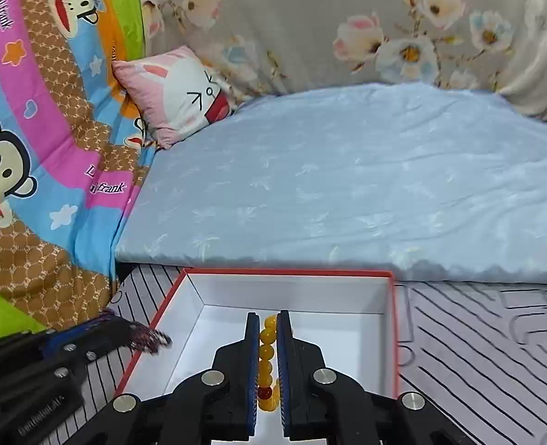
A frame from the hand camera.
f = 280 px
> How far from the camera would you say the point at (193,155) is? Give it in mm.
about 705 mm
> Report the depth difference of the point at (68,95) with respect to the point at (68,361). Give it in mm.
about 432 mm
> Tell me the distance between the camera and the point at (331,108). Give it in mm.
about 819 mm
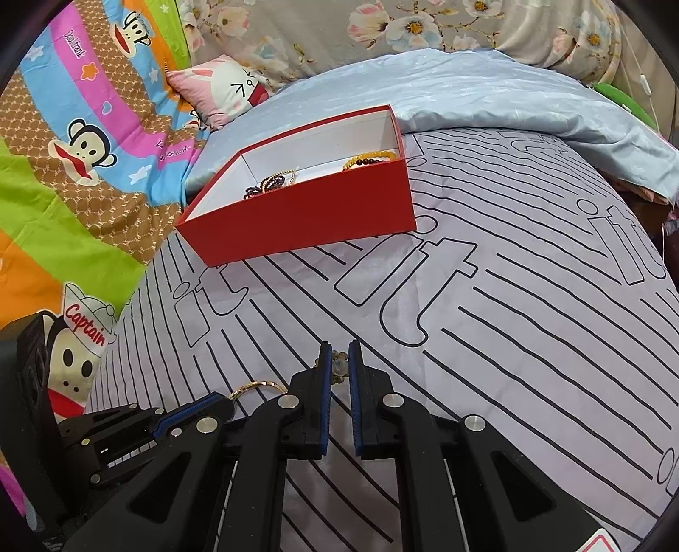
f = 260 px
> How far from the camera would you say the point at (251,352) is? Give it in mm.
about 185 mm
> Report the depth difference of the point at (335,65) with respect to the point at (194,276). Give it in mm.
about 538 mm
> Tell me the distance between the camera and the point at (472,378). Give it in mm.
about 126 mm
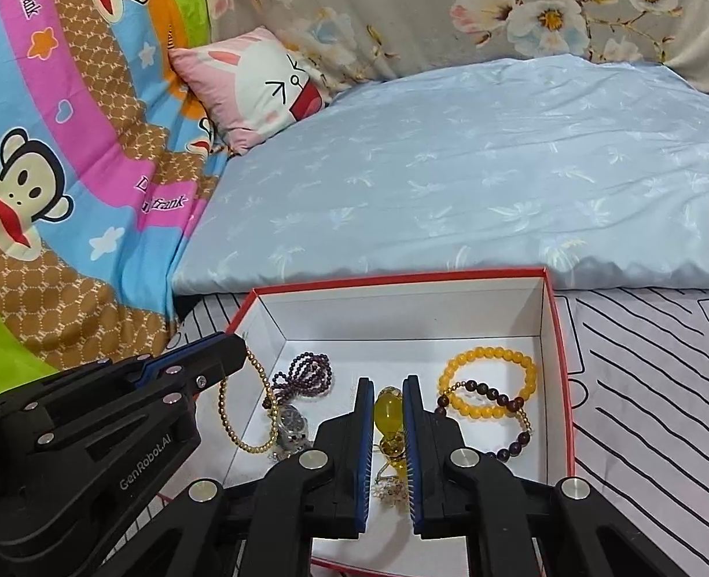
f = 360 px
> How far from the camera would you say the point at (326,332) is? Give it in mm.
about 300 mm
> Report the depth difference of the point at (290,36) with respect to the point at (528,453). Give it in mm.
about 678 mm
> Tell me the distance between the camera and the point at (438,351). Give it in mm.
about 262 mm
